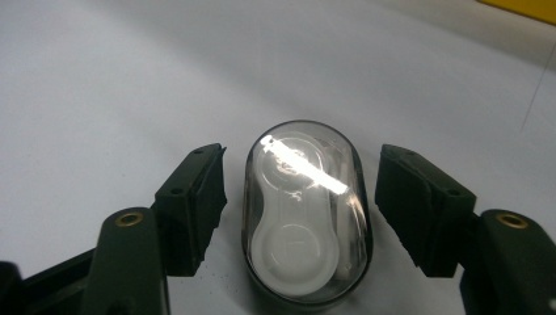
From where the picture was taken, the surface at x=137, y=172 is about 0.12m away.
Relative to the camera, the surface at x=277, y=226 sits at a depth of 0.09m.
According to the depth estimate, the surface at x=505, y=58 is 0.15m from the camera.
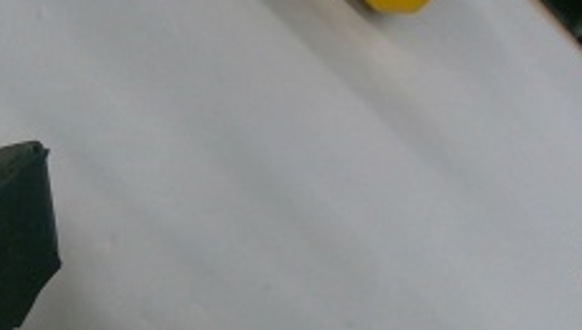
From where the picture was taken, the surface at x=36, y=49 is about 0.13m away.
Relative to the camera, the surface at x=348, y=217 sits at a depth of 0.17m.
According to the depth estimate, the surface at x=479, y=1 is 0.33m from the camera.
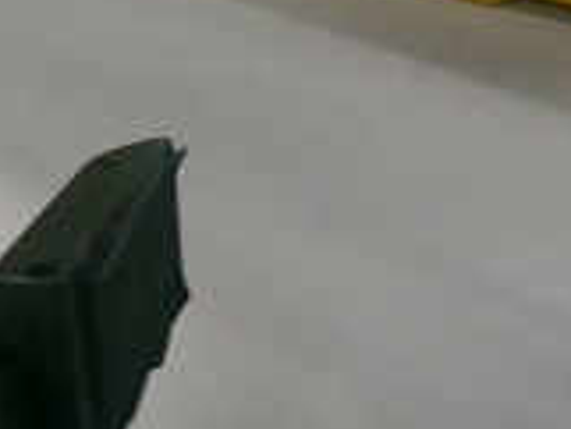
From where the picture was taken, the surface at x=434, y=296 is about 0.17m away.
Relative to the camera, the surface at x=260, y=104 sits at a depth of 0.22m.
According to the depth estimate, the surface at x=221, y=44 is 0.24m from the camera.
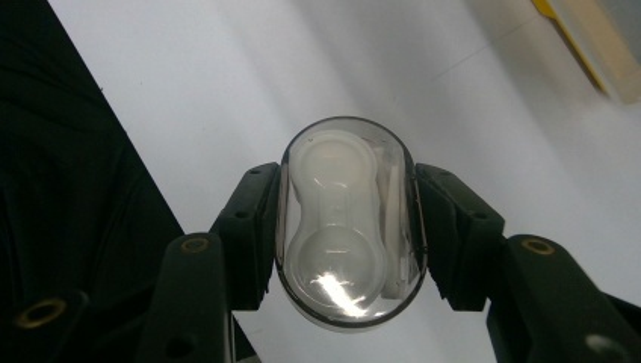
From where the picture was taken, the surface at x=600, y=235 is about 0.23m away.
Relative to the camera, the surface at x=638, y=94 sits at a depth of 0.20m.
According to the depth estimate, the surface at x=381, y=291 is 0.07m from the camera.
